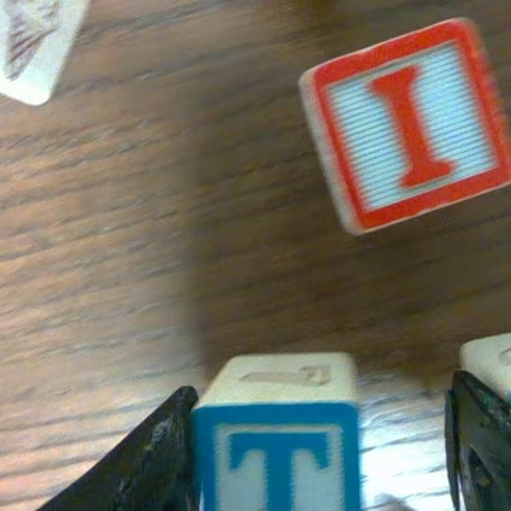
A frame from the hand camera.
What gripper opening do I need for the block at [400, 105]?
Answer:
1.2 in
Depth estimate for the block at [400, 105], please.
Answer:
3.0 in
